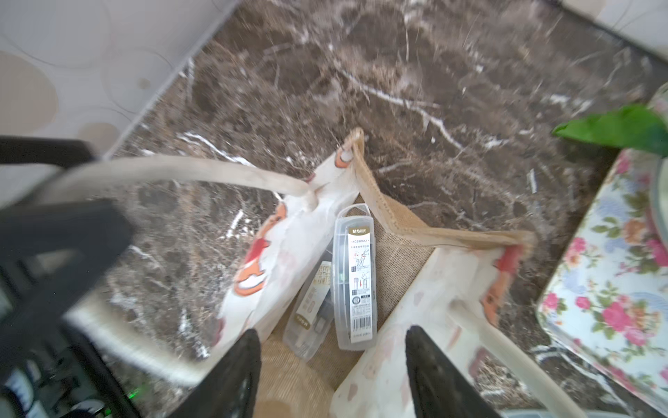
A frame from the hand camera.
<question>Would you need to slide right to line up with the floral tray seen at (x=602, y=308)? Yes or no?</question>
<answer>Yes.</answer>
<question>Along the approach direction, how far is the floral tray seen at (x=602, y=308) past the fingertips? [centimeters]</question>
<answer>11.2</answer>
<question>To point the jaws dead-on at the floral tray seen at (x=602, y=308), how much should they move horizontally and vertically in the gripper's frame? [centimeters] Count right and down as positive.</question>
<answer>(27.6, 10.6)</answer>
